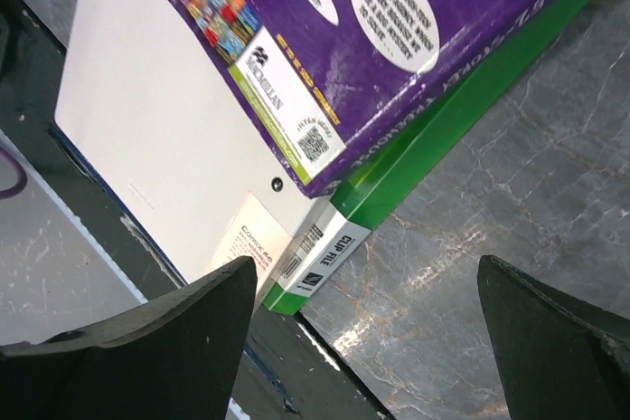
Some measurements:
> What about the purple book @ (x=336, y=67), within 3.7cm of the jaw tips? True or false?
false
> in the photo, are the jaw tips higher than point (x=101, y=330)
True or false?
true
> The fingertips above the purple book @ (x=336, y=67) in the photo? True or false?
false
